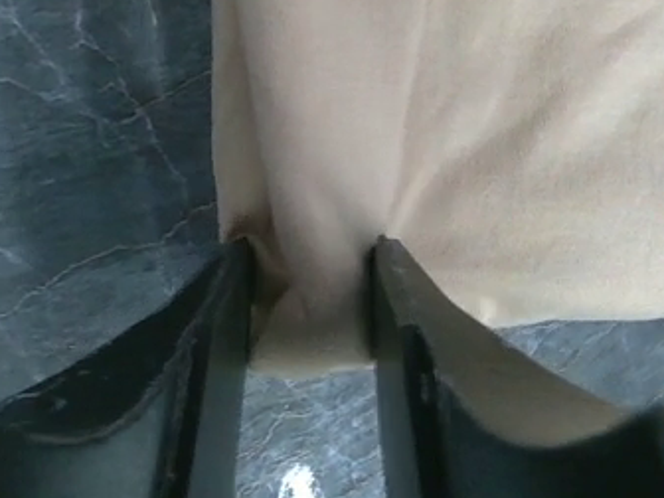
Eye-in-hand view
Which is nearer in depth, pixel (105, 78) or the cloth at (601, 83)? Pixel (105, 78)
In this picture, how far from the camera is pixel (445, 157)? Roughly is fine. 15cm
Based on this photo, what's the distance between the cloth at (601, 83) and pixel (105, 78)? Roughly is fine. 10cm
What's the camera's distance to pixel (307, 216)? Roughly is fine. 14cm
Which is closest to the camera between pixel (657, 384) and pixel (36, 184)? Pixel (36, 184)
